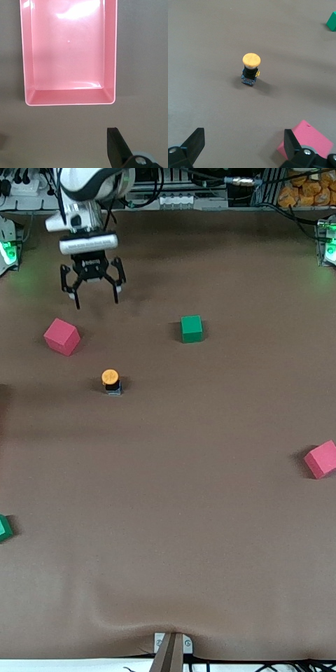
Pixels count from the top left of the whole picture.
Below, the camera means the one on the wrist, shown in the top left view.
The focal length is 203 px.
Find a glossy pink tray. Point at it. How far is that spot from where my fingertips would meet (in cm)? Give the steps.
Where the fingertips would meet: at (48, 131), depth ≈ 16.4 cm
Glossy pink tray: at (23, 46), depth ≈ 52.9 cm
Forward = object depth - fingertip depth = 52.9 - 16.4 = 36.5 cm
Right of the fingertips ≈ -8.7 cm
Down from the fingertips ≈ -8.9 cm
Total distance = √(forward² + right² + down²) = √(36.5² + (-8.7)² + (-8.9)²) = 38.6 cm
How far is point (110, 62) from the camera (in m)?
0.56
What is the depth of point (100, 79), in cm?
63.0
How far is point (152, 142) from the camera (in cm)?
66.9
